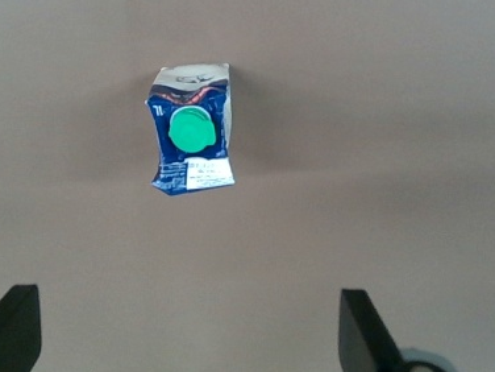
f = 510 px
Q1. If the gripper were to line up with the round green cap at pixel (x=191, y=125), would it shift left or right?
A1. left

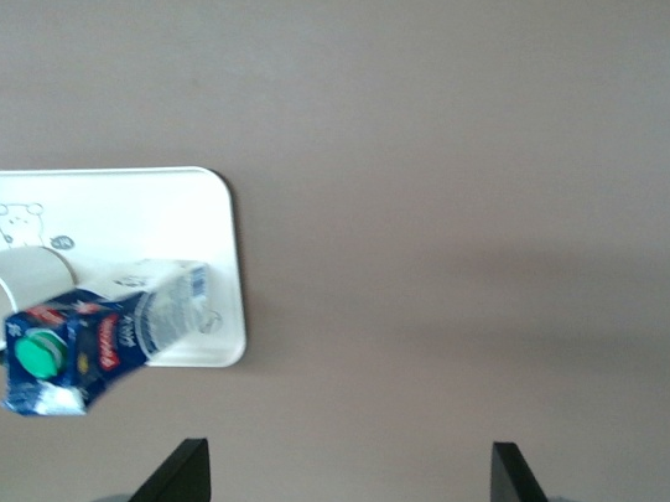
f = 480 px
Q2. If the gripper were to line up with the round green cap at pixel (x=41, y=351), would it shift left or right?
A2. left

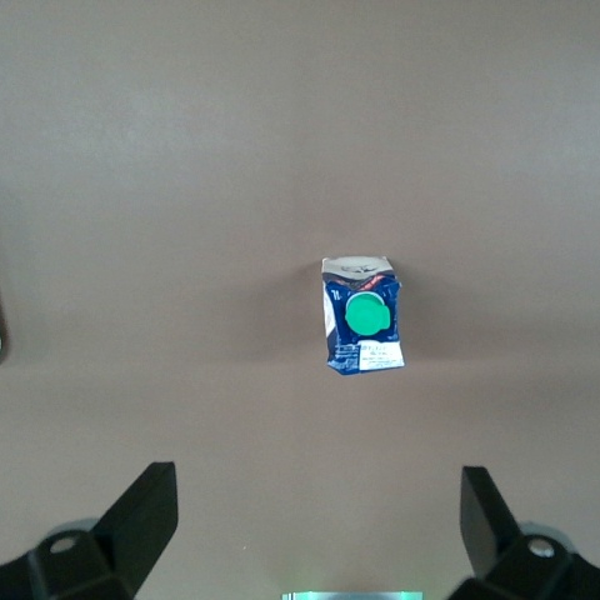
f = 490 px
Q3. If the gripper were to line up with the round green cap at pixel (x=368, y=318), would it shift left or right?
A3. right

